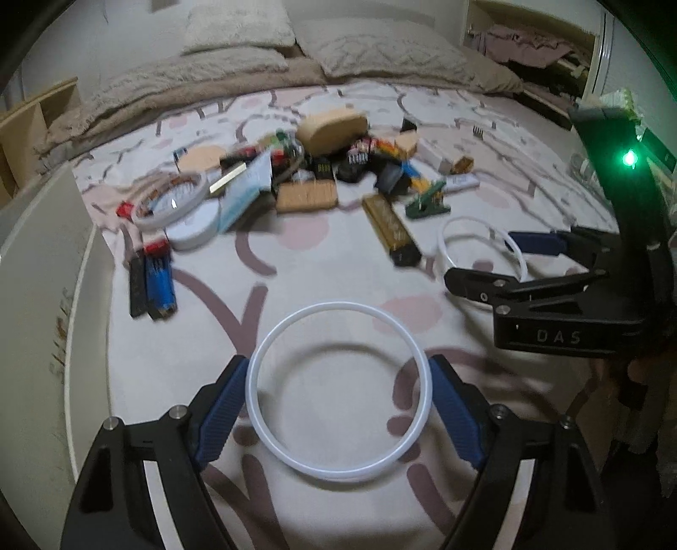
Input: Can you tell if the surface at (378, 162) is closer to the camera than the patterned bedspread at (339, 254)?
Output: no
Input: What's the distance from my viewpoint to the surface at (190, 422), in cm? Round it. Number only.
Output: 7
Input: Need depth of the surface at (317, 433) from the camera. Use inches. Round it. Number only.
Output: 5
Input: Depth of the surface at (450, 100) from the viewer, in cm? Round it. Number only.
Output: 56
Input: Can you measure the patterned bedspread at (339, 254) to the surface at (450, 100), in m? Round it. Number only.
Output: 0.73
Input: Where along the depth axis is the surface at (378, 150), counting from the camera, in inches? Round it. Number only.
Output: 10
